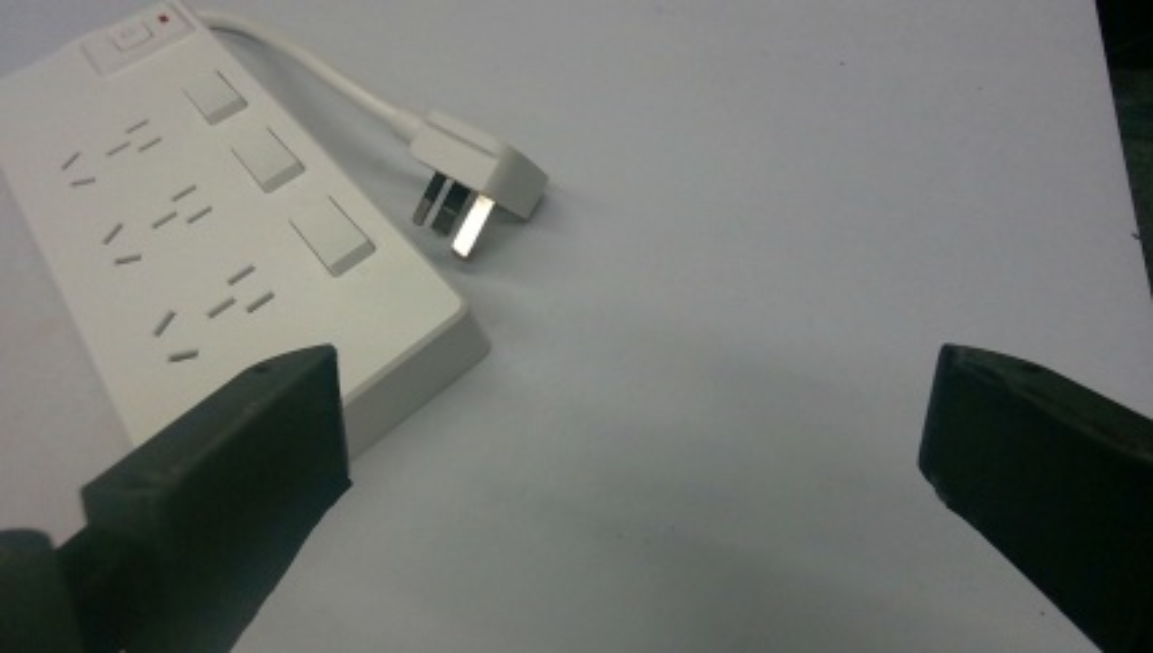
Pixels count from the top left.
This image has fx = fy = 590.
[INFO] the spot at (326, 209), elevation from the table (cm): 2.6
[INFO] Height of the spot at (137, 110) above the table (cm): 2.6
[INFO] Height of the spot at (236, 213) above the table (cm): 2.5
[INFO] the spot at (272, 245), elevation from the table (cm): 2.5
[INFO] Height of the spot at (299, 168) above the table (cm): 2.6
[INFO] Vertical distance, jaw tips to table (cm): 5.0
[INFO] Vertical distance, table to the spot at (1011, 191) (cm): 0.0
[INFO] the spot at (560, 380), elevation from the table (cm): 0.0
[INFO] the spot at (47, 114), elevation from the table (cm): 2.6
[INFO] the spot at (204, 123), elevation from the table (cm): 2.5
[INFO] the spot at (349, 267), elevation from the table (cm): 2.5
